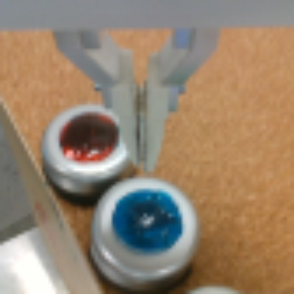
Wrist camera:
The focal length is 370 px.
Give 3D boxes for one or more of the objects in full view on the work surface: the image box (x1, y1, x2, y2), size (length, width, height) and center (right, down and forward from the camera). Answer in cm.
- silver jar with red top: [42, 105, 133, 203]; [6.6, 5.7, 4.4]; [-4.6, 0.7, 27.2] cm

